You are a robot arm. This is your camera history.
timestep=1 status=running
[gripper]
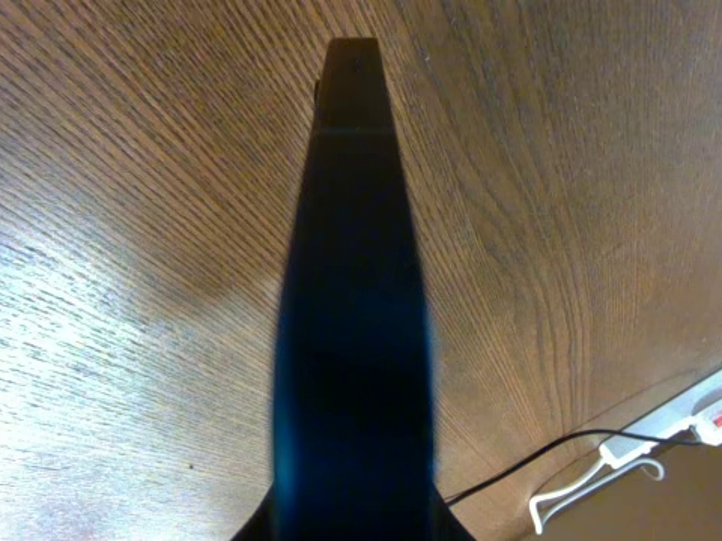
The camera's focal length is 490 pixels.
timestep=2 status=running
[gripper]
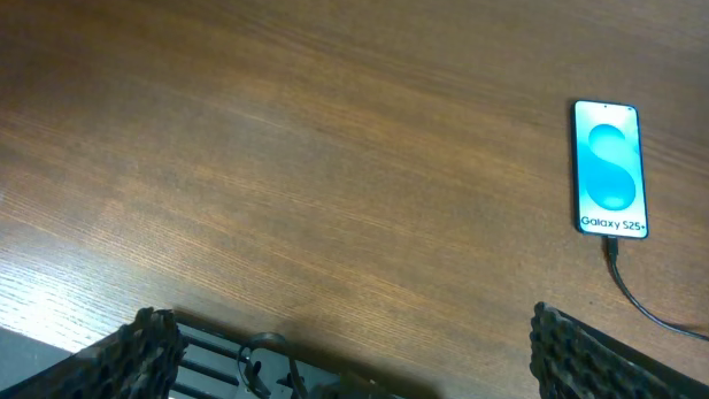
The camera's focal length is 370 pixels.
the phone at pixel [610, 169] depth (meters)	0.408
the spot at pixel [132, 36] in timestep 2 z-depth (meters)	0.438
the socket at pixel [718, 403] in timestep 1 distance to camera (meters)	0.543
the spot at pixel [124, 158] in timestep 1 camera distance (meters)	0.112
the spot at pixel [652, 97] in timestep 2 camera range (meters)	0.442
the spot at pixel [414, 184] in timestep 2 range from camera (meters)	0.404
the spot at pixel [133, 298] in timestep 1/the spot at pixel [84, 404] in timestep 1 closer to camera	spot at pixel [133, 298] in timestep 1
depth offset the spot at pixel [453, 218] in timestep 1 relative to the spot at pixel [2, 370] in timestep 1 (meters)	0.036
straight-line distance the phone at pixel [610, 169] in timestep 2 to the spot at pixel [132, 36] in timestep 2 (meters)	0.571
